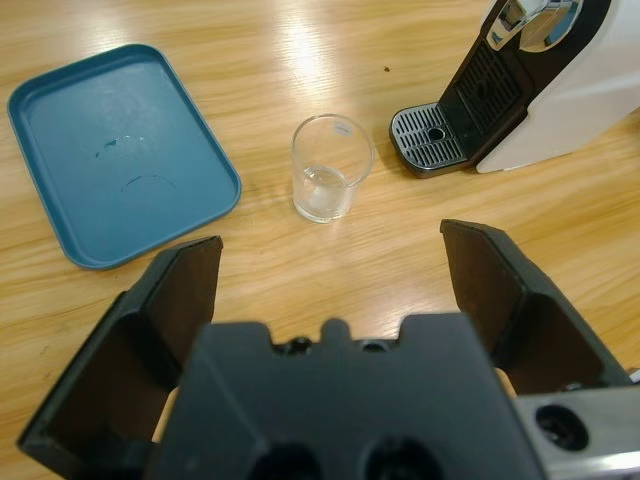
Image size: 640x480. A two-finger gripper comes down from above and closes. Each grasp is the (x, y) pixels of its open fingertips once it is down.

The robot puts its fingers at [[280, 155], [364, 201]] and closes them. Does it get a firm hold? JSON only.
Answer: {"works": true}

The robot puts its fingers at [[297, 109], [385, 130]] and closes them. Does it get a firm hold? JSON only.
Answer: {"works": false, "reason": "misses"}

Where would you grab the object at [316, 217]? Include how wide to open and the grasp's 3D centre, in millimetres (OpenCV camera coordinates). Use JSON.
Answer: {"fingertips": [[283, 151], [375, 178]], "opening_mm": 90, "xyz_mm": [3, -88, 278]}

